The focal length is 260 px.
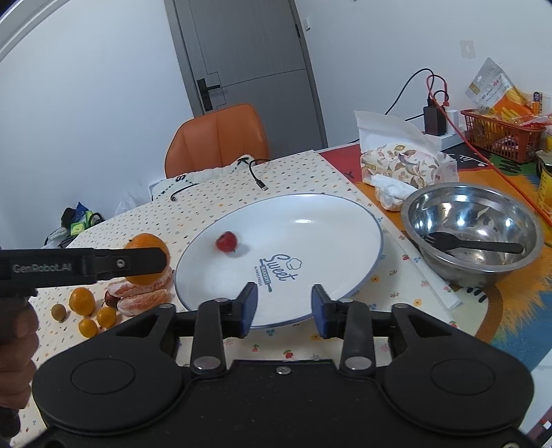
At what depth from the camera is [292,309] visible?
0.706 feet

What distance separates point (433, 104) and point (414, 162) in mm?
288

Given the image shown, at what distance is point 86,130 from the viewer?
4.623ft

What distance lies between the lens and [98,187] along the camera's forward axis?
162.5 cm

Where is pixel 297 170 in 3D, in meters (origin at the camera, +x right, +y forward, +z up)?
(0.029, 0.535, 0.120)

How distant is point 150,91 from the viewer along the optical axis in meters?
1.437

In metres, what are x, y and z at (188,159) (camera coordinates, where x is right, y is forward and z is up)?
(-0.405, 1.023, 0.290)

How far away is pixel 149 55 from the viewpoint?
1.309 meters

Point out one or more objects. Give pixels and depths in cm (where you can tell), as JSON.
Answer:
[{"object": "steel bowl", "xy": [473, 231], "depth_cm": 22.1}, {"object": "plate", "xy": [311, 234], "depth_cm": 30.0}, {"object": "tissue pack", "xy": [404, 162], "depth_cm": 32.1}, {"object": "red basket", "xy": [500, 133]}, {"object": "orange chair", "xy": [217, 138], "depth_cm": 100.6}]

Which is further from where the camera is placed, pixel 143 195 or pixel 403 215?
pixel 143 195

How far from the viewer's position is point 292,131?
1804 millimetres

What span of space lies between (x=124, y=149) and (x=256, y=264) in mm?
1817

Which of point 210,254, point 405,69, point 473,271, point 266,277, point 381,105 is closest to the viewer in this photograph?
point 473,271

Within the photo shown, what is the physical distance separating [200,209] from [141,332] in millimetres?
430

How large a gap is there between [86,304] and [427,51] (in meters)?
1.057

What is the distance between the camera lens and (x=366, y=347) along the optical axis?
63mm

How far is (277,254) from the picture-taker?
0.954 ft
